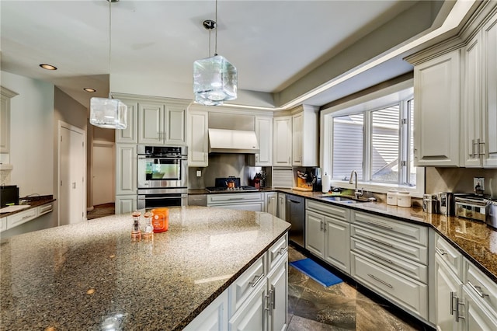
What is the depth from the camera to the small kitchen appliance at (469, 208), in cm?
187.4
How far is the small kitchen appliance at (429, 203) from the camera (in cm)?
219.3
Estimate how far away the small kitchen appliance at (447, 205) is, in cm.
208.0
